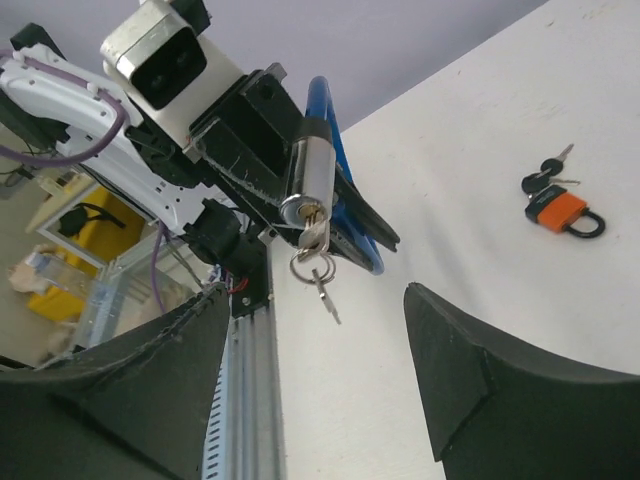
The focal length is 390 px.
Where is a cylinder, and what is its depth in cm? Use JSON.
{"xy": [312, 167], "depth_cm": 18.1}
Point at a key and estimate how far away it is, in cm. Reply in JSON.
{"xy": [552, 165], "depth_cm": 46.1}
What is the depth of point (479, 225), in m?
0.47
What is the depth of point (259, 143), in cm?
23.5
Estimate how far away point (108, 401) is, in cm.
6.3
